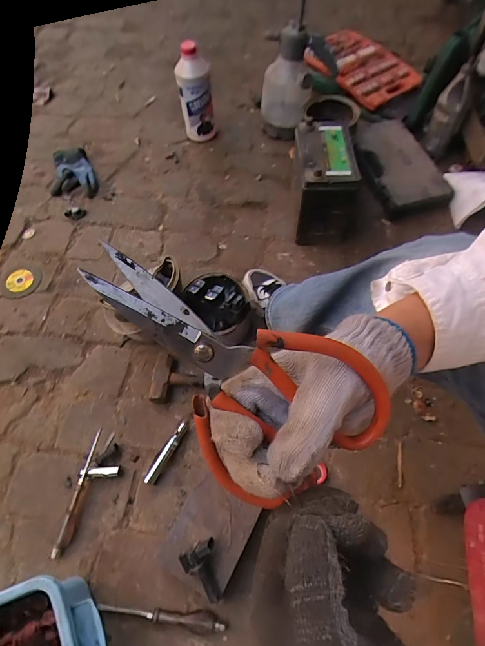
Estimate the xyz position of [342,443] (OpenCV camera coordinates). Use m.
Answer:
(0.063, 0.076, 0.228)

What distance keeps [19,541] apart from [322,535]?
68.4cm

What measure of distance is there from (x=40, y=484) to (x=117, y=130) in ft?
3.17

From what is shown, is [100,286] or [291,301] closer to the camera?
[100,286]

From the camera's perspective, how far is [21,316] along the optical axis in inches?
31.11

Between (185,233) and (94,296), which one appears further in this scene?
(185,233)

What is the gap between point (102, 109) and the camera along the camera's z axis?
105.8cm

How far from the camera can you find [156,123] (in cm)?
103.1

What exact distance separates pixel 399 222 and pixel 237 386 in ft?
3.01

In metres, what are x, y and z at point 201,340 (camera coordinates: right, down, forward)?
(-0.024, 0.010, 0.212)

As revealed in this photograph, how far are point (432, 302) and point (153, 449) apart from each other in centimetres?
59.4

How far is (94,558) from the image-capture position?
2.013 feet

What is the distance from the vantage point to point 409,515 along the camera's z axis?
0.65m

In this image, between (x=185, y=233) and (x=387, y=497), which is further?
(x=185, y=233)

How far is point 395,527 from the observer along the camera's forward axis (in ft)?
2.12

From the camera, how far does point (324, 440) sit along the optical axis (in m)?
0.20

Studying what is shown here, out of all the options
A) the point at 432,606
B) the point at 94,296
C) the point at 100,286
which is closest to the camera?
the point at 100,286

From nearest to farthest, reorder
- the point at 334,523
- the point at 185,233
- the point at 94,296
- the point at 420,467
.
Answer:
the point at 334,523
the point at 420,467
the point at 94,296
the point at 185,233

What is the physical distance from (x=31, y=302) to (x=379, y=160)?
0.94 metres

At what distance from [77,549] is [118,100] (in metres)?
1.14

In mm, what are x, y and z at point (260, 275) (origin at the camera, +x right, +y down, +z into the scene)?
(42, -108, 816)

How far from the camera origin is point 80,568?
60.9 centimetres

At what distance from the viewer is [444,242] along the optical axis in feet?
1.28
